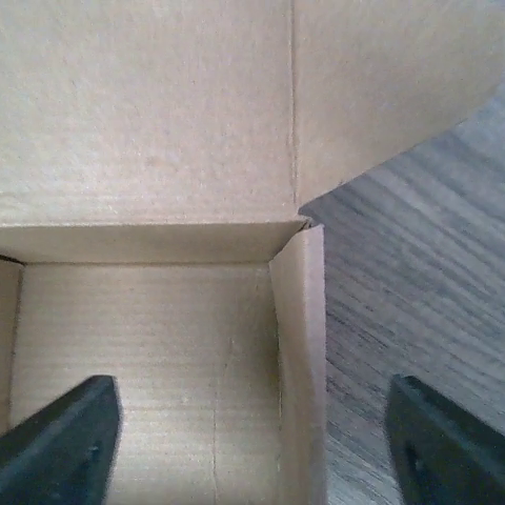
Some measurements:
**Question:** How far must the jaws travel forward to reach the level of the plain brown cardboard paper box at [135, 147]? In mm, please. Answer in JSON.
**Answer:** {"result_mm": 32}

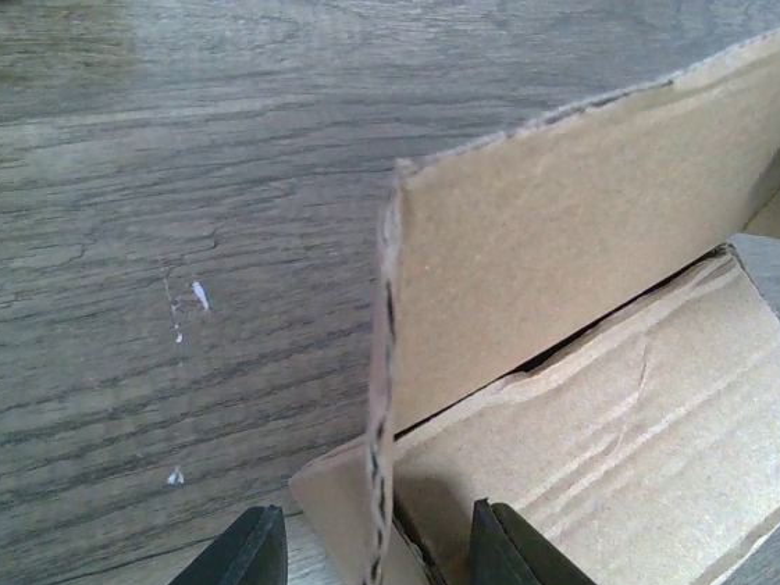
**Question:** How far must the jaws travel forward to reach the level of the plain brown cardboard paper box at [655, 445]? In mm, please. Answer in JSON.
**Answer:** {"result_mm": 19}

